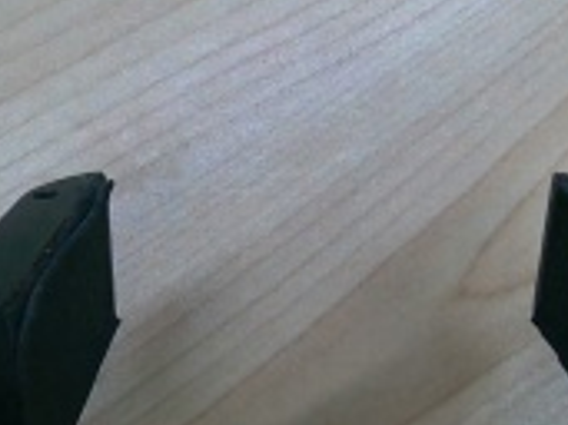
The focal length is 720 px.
- how far the surface at x=227, y=234 from the surface at x=81, y=327
A. 0.04 metres
B. 0.02 metres
C. 0.09 metres
- A
- What depth does the camera see the surface at x=473, y=134 at?
A. 0.08 metres
B. 0.13 metres
C. 0.21 metres
- B
- How far apart are the surface at x=184, y=124 and the surface at x=78, y=177 in real space, point to point?
A. 0.04 metres
B. 0.06 metres
- A
- Depth reading at the surface at x=184, y=124?
A. 0.23 metres
B. 0.74 metres
C. 0.13 metres
D. 0.41 metres
- C
- Judging by depth only, is the surface at x=81, y=327 nearer to the viewer than the surface at x=164, y=18?
A. No
B. Yes
- B
- Which has the lower depth value, the surface at x=78, y=177 or the surface at x=134, y=240?
A. the surface at x=78, y=177
B. the surface at x=134, y=240
- A
